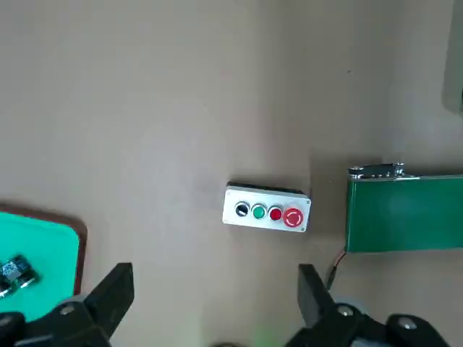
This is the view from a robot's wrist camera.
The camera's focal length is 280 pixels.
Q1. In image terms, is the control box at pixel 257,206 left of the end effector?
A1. No

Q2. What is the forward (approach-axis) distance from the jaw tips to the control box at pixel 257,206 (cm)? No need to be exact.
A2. About 39 cm along the axis.

